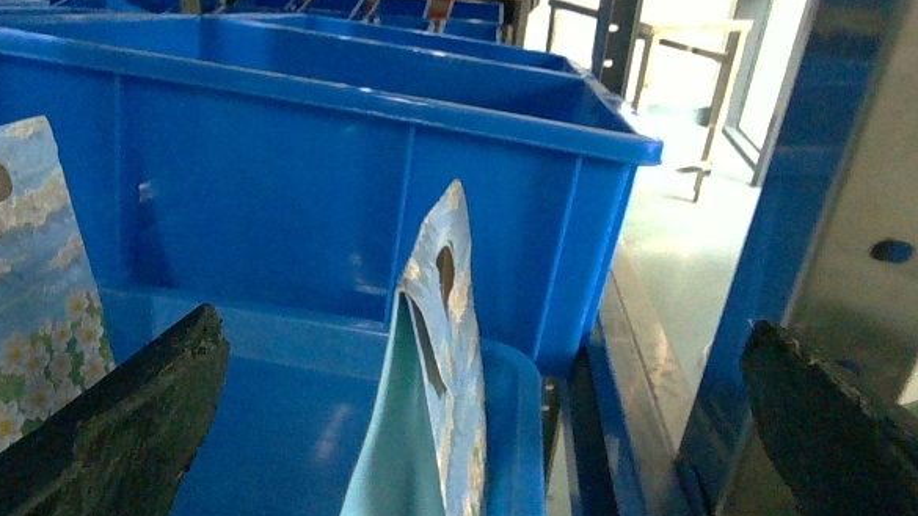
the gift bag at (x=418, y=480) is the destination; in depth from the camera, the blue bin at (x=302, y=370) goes closer
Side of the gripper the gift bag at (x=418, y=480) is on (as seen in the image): left
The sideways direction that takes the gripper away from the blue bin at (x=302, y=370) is right.
